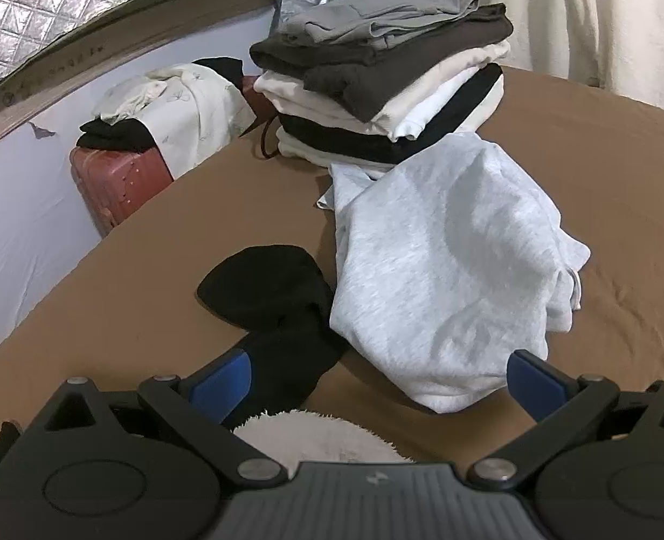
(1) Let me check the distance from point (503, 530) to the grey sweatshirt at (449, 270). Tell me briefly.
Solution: About 30.5 centimeters.
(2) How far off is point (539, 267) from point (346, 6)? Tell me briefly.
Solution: 43.1 centimeters
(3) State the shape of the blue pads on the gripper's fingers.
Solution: Roughly rectangular
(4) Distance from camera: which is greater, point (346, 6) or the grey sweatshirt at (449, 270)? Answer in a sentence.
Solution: It's point (346, 6).
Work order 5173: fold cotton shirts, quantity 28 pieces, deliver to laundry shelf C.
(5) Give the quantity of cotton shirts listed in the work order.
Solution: 28 pieces
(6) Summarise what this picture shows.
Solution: A two-fingered gripper with blue pads is over a brown surface holding a crumpled light grey garment, a black cloth and a stack of folded clothes, with more clothes on a red case behind.
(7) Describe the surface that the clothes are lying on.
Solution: The clothes are on a wide, flat surface that is brown and looks covered in cloth.
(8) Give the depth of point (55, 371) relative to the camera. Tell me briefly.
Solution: Around 40.9 centimeters.
